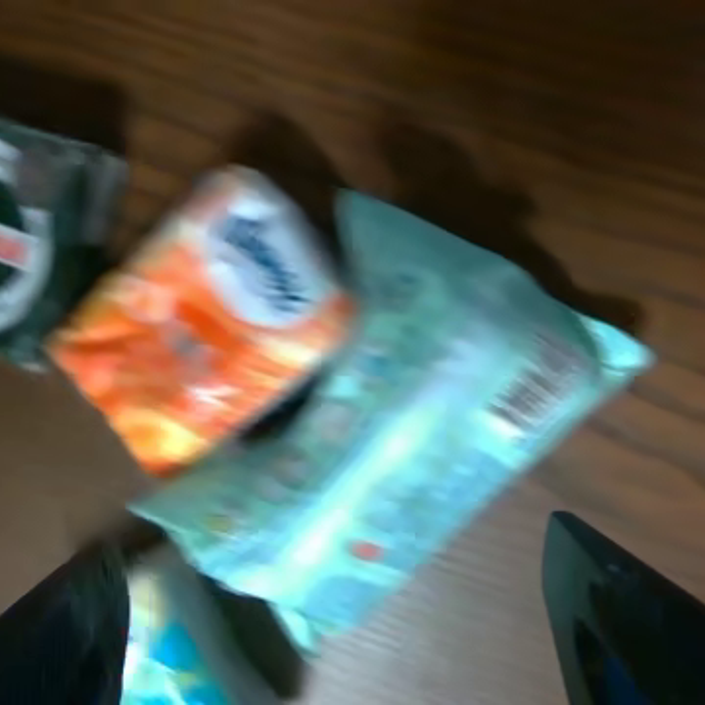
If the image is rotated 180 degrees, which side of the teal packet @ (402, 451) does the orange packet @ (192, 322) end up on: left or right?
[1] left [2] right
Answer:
[2] right
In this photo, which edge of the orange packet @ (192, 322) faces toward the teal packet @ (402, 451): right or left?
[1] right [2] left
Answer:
[1] right
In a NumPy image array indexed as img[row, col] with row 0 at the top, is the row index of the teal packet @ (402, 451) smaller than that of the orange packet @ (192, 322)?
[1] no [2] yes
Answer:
[1] no
